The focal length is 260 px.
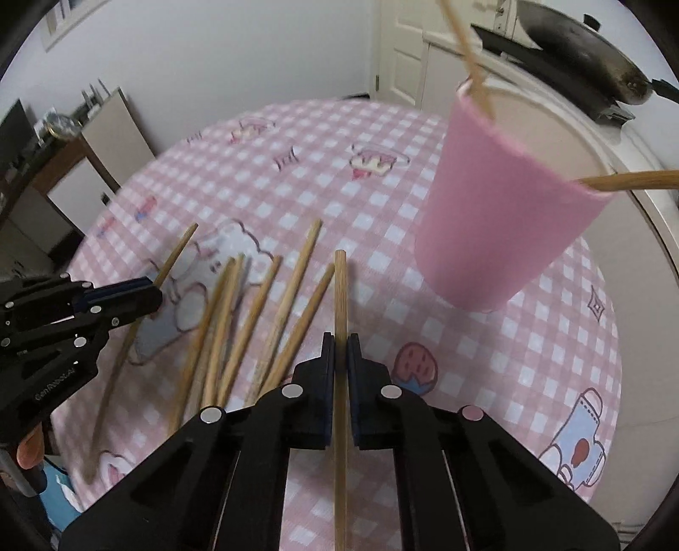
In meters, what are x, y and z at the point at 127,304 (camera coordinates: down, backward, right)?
(0.016, -0.111, -0.117)

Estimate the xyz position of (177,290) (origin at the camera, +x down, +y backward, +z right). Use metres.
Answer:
(0.010, -0.161, -0.114)

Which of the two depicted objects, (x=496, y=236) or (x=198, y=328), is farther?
(x=198, y=328)

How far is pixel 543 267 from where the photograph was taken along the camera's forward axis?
0.316ft

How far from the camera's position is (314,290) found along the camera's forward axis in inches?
6.17

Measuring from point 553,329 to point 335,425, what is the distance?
0.505ft

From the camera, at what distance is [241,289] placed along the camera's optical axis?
0.159 m

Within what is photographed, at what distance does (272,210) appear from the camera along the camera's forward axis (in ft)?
0.615

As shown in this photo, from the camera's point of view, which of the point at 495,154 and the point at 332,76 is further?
the point at 332,76

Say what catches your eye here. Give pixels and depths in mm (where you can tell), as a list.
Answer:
- white cabinet (106,140)
- pink cup (505,216): 78 mm
- loose chopsticks (251,321): 148 mm
- dark wok (586,47)

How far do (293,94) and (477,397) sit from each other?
1.613 metres

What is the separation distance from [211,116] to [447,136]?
59.99 inches

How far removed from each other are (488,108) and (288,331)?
155mm

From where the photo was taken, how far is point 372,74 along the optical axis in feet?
4.007

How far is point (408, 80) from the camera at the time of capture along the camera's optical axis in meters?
1.015

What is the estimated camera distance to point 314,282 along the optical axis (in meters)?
0.159

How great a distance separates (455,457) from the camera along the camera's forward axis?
0.191 ft

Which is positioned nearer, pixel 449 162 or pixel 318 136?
pixel 449 162
